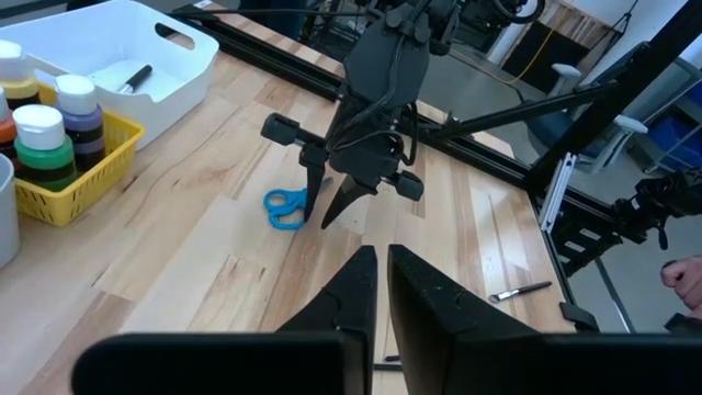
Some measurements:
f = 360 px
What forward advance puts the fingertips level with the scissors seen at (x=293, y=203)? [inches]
12.0 inches.
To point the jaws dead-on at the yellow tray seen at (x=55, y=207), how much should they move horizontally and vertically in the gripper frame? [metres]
Move 0.247 metres to the left and 0.045 metres down.
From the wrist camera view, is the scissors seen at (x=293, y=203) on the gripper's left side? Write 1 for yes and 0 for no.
1
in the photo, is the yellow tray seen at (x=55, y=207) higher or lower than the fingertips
In the photo, the yellow tray seen at (x=55, y=207) appears higher than the fingertips.
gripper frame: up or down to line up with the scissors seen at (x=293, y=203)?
To aim directly at the scissors seen at (x=293, y=203), the end effector must shift, in its own frame, down.
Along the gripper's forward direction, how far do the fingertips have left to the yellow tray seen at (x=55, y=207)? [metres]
Looks like 0.162 metres.
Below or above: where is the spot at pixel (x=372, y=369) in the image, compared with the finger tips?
In the image, the spot at pixel (x=372, y=369) is below the finger tips.
